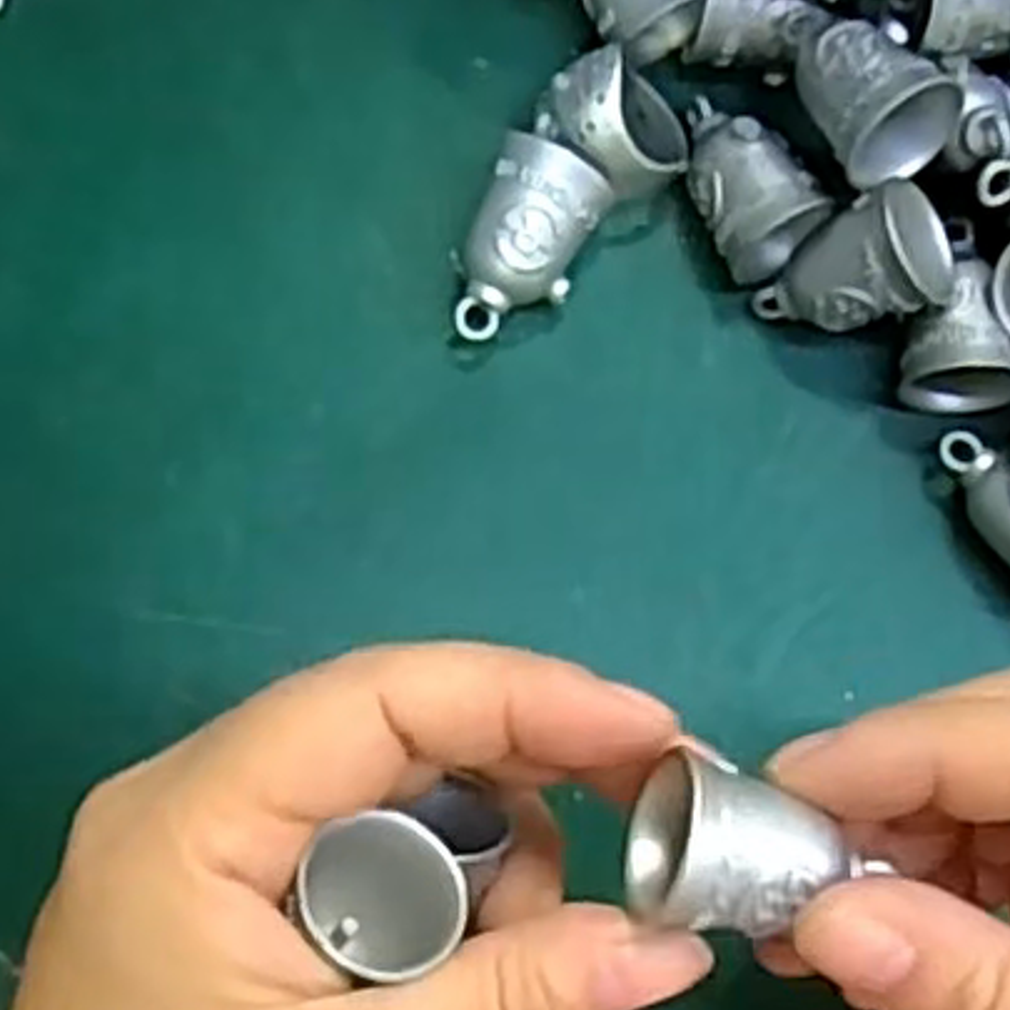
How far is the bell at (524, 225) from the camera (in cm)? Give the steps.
Endpoints: (561, 143), (476, 346)
Actual span ≈ 4.2 cm
Span in the image = sqrt((561 - 476)^2 + (346 - 143)^2) = 220 px
Focal length ≈ 1540 px
Depth = focal length * actual span / span in the image = 1540 * 4.2 / 220 = 29.4 cm
